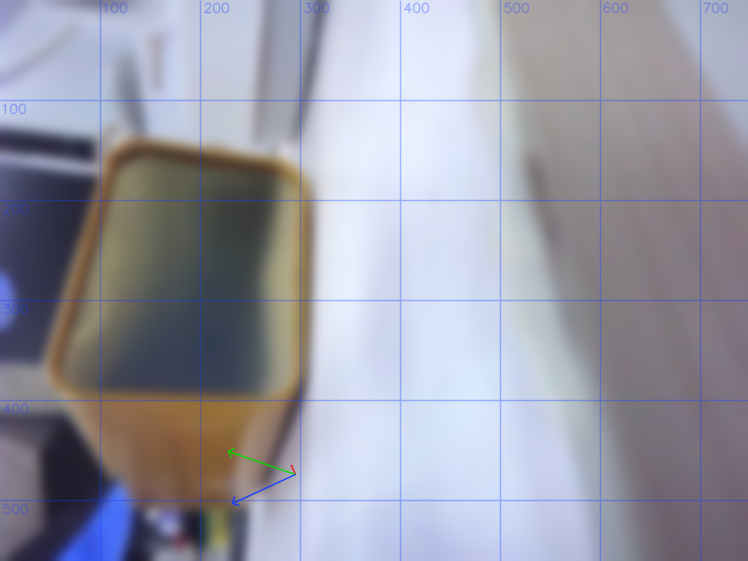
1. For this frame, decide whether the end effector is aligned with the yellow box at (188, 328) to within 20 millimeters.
no
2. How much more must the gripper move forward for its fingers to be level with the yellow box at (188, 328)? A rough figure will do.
44 millimeters
